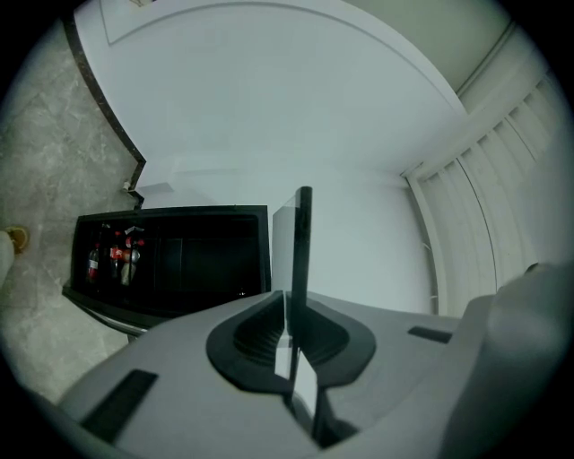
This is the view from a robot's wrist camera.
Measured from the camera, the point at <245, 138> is 75.6 cm away.
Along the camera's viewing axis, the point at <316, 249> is 81.6 cm out.
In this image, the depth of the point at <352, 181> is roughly 104.1 cm.
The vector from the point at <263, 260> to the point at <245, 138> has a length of 78.8 cm.
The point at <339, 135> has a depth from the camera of 78.7 cm.
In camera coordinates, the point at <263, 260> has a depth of 38.5 cm.
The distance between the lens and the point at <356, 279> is 80.7 cm.
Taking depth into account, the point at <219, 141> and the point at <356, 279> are 127.9 cm apart.
